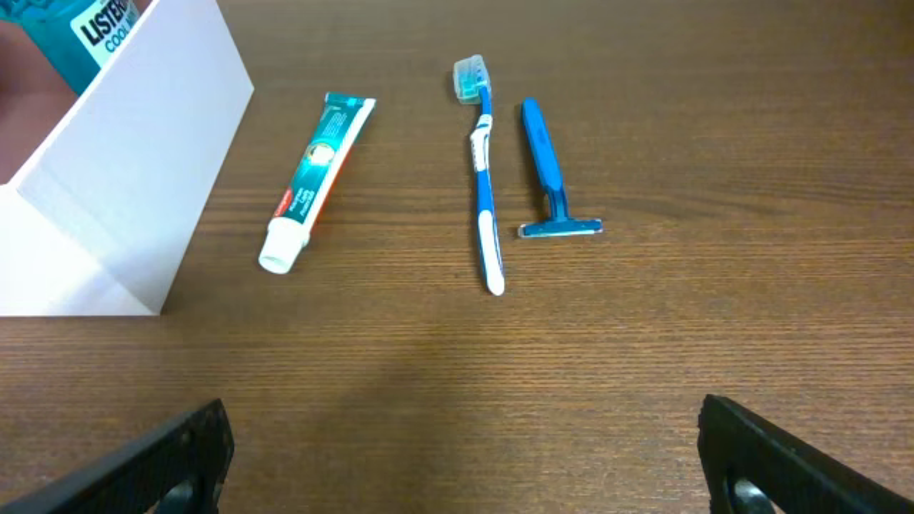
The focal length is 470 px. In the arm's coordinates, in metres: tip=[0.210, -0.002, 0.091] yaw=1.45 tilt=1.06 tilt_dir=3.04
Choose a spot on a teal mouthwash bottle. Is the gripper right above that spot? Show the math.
Teal mouthwash bottle: at (77, 29)
Where the gripper would land: (462, 506)
Gap right in the picture ≈ -0.175 m
Gap up in the picture ≈ 0.182 m
Picture right, in the arm's axes = (cos(yaw), sin(yaw)) = (cos(1.45), sin(1.45)) = (0.121, 0.993)
Picture up, in the arm's axes = (-sin(yaw), cos(yaw)) = (-0.993, 0.121)
Move = gap right · picture right + gap up · picture up = -0.175 · (0.121, 0.993) + 0.182 · (-0.993, 0.121) = (-0.202, -0.152) m
Goal = tip + move = (0.210, -0.002) + (-0.202, -0.152) = (0.008, -0.154) m
Length of the move = √((-0.202)² + (-0.152)²) = 0.253 m
Lined up (within 0.02 m)? 0.253 ≥ 0.02, so no
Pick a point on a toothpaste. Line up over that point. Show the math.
Toothpaste: at (347, 109)
Where the gripper would land: (462, 506)
Gap right in the picture ≈ -0.075 m
Gap up in the picture ≈ 0.234 m
Picture right, in the arm's axes = (cos(yaw), sin(yaw)) = (cos(1.45), sin(1.45)) = (0.121, 0.993)
Picture up, in the arm's axes = (-sin(yaw), cos(yaw)) = (-0.993, 0.121)
Move = gap right · picture right + gap up · picture up = -0.075 · (0.121, 0.993) + 0.234 · (-0.993, 0.121) = (-0.241, -0.046) m
Goal = tip + move = (0.210, -0.002) + (-0.241, -0.046) = (-0.031, -0.048) m
Length of the move = √((-0.241)² + (-0.046)²) = 0.245 m
Lined up before moving (within 0.02 m)? 0.245 ≥ 0.02, so no
